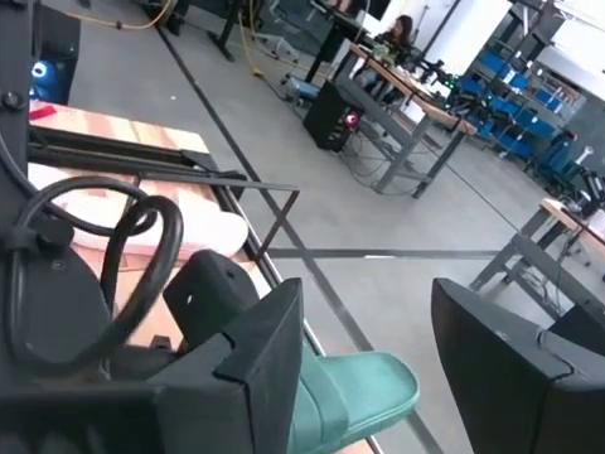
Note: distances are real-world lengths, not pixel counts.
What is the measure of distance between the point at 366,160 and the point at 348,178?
419 mm

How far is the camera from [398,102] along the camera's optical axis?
3.642 metres

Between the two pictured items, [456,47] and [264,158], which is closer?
[264,158]

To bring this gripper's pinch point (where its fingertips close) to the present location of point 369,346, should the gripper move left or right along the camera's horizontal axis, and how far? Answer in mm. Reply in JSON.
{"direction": "right", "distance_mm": 311}

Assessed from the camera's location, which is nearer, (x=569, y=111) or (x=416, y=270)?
(x=416, y=270)

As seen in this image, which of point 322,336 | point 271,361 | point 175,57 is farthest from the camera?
point 175,57

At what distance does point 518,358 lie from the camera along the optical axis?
2.57 inches

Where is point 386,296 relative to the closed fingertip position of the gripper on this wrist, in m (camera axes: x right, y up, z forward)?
(0.472, -0.390, 2.257)

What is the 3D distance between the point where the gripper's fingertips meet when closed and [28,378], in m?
0.123

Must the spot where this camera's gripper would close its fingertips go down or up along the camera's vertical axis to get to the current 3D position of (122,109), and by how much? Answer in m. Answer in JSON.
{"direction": "up", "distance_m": 0.754}

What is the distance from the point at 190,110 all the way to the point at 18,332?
315.4 centimetres

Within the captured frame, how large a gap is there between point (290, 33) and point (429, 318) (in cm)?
389.9

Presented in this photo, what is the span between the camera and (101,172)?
0.663 meters

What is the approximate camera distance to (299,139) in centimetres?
363.6

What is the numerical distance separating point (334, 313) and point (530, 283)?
164.5 centimetres

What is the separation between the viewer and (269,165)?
2966 millimetres

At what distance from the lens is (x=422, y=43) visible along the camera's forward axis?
4187mm

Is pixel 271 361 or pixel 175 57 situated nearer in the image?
pixel 271 361

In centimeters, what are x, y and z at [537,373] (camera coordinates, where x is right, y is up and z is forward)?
(3.6, -2.3, 6.0)

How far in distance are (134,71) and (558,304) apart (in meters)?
3.470

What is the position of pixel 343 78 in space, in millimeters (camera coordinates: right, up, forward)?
(384, 1369, 3752)

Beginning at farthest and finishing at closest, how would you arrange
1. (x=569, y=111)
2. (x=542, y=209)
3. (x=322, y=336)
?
(x=569, y=111)
(x=542, y=209)
(x=322, y=336)

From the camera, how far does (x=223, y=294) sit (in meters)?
0.229

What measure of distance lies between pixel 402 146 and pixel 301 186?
100.9 centimetres

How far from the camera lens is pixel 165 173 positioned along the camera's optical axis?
71.6 centimetres

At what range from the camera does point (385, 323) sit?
217.1 centimetres

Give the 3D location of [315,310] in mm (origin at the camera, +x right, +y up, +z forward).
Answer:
(69, -408, 2009)
